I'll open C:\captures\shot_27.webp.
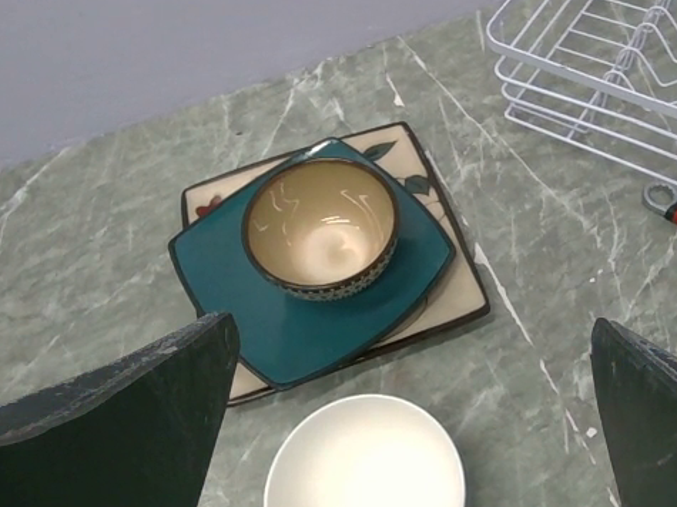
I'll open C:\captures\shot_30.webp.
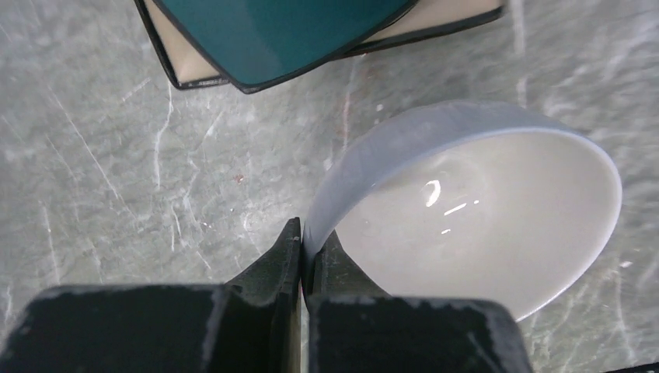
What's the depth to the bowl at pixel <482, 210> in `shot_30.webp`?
157 mm
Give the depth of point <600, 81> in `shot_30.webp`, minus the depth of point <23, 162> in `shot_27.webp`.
-421 mm
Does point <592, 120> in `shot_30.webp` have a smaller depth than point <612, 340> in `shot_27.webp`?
no
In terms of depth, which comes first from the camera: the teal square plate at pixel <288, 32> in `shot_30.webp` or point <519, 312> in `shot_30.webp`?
point <519, 312> in `shot_30.webp`
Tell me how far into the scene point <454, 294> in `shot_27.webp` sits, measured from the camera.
461 mm
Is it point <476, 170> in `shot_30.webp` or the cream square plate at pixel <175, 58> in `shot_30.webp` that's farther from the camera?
the cream square plate at pixel <175, 58> in `shot_30.webp`
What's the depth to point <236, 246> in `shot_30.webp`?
278 mm
